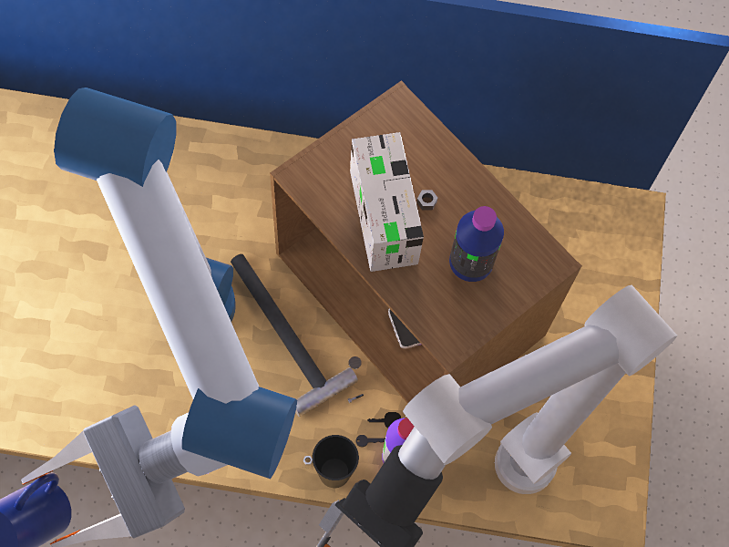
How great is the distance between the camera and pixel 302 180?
167.6 cm

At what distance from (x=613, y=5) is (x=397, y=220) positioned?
5.569 feet

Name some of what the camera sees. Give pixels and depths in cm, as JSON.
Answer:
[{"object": "hammer", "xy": [293, 344], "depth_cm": 185.2}, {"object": "key", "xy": [387, 418], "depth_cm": 183.1}]

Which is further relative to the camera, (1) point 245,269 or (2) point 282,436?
(1) point 245,269

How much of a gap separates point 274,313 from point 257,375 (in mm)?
104

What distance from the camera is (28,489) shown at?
1.373m

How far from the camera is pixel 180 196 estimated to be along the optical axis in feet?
6.485

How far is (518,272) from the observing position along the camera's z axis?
1631mm

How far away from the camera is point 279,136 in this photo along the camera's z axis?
203.1 cm

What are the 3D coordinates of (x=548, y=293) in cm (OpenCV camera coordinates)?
(25.8, 2.8, 162.0)

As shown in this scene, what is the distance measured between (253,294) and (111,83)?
0.563 meters

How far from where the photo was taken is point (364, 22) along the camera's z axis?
1.866 metres

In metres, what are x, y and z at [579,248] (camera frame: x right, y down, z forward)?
(0.366, -0.043, 1.966)

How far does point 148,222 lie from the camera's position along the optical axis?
4.038 ft

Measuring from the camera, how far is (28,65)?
2153 mm

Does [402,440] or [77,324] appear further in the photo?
[77,324]

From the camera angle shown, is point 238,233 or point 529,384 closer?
point 529,384

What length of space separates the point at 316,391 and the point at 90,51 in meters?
0.764
